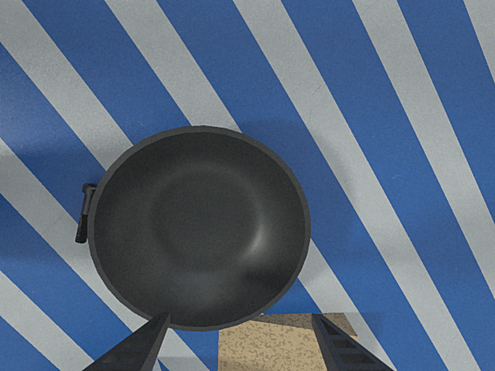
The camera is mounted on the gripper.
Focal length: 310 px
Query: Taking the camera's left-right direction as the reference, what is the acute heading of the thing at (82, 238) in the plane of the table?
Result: 72°
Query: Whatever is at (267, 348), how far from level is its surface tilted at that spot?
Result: 15°
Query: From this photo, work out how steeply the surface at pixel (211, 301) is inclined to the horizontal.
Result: 54°
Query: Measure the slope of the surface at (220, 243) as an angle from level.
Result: 0°
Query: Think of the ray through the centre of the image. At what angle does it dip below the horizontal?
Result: 75°
